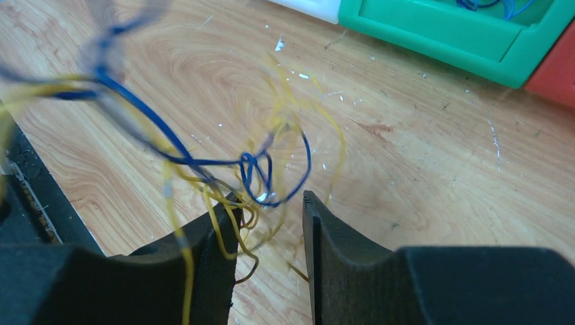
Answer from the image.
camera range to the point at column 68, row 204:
0.266 m
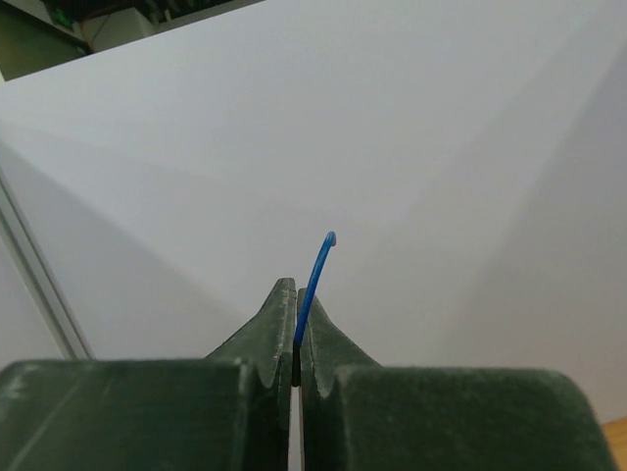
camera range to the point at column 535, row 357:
0.816 m
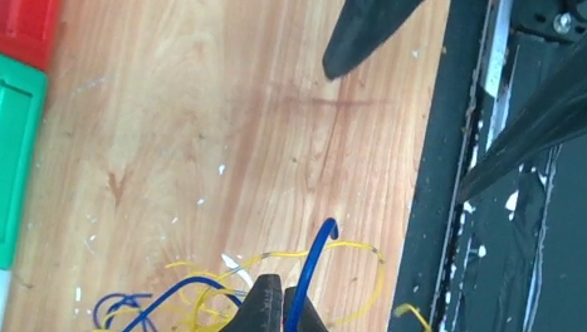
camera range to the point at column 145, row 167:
0.365 m
